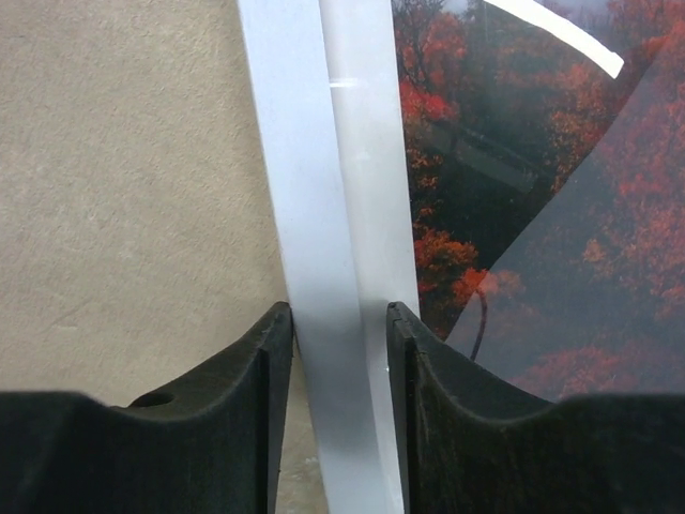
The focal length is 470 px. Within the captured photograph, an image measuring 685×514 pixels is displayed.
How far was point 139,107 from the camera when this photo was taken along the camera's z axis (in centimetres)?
13.4

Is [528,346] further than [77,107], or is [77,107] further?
[528,346]

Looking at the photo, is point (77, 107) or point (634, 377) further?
point (634, 377)

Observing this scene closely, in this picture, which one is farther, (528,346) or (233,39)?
(528,346)

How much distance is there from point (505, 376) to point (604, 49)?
11.4 cm

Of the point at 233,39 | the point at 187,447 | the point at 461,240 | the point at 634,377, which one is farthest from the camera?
the point at 634,377

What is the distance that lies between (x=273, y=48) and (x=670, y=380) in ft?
0.620

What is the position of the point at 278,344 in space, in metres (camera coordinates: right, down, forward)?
(-0.016, 0.022, 0.117)

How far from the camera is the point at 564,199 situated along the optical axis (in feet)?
0.506

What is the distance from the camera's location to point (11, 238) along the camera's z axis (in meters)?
0.140

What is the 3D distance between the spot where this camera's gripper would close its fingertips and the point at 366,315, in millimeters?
13

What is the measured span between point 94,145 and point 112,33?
3.1cm

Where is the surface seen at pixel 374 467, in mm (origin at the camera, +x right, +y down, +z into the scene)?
(12, 78, 169)

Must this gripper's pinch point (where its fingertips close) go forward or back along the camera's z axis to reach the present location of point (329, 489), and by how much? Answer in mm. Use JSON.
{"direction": "forward", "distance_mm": 20}

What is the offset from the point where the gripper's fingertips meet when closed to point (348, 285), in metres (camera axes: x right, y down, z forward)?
(0.003, -0.009, 0.000)

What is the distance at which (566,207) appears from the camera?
6.10 inches

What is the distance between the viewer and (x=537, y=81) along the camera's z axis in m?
0.143

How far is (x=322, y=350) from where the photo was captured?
15.5 cm

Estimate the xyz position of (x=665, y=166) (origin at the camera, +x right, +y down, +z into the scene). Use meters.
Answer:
(0.109, -0.030, 0.155)

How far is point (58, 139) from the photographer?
13.4 cm

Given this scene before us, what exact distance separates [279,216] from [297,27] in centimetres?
5.3

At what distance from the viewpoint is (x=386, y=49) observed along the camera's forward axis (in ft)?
0.444

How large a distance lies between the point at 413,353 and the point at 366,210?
60mm

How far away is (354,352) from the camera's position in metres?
0.157

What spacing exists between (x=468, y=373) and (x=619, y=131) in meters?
0.110

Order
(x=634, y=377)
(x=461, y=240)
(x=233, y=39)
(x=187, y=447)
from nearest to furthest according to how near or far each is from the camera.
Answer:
1. (x=187, y=447)
2. (x=233, y=39)
3. (x=461, y=240)
4. (x=634, y=377)

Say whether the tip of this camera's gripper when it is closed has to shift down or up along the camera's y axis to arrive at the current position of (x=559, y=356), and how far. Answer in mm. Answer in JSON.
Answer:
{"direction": "down", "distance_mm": 19}
